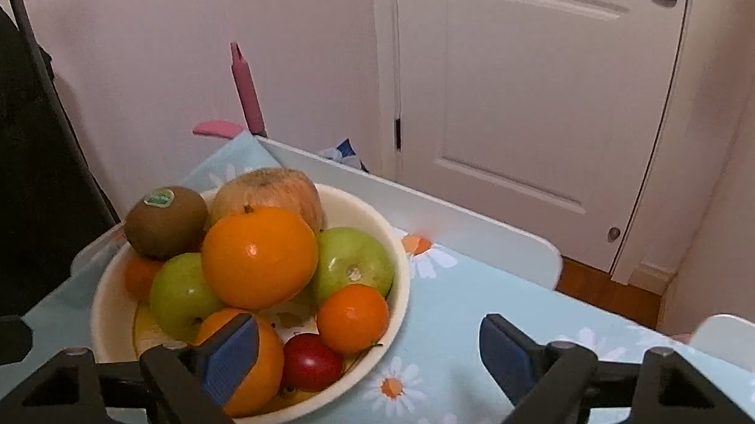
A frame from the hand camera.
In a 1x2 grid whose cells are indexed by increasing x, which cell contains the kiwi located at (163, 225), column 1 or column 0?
column 0

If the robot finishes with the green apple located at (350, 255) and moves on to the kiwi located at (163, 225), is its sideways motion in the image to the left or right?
left

